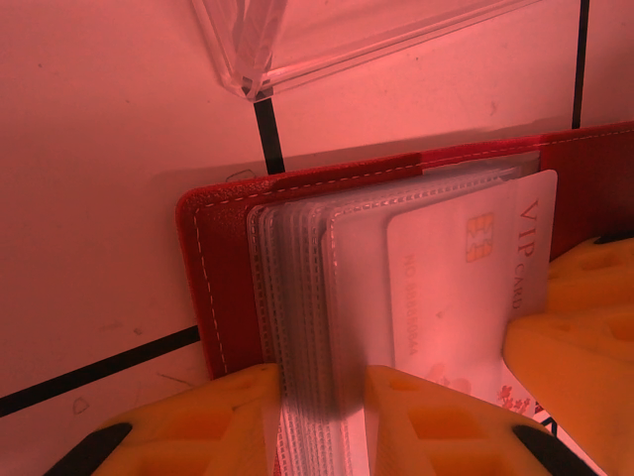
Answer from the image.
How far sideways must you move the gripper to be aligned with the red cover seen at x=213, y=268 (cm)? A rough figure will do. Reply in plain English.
To line the gripper up with the red cover seen at x=213, y=268, it needs to move 2cm to the left.
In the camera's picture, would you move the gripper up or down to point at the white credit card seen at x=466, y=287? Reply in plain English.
From the wrist cam's viewpoint, getting the tool on the white credit card seen at x=466, y=287 means going up.
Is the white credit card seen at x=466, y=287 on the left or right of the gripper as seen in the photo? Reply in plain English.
To bring the tool in line with the white credit card seen at x=466, y=287, nudge it right.
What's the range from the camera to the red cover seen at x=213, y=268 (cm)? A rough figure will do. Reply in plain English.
The red cover seen at x=213, y=268 lies at roughly 8cm from the camera.
